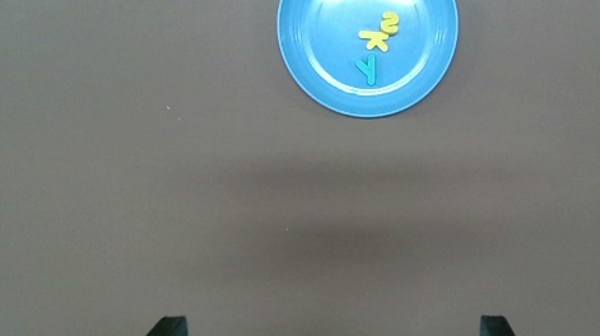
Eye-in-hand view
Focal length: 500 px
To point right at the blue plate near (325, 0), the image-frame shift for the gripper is up.
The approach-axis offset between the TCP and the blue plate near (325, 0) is 40.2 cm.
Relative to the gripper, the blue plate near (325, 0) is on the left.
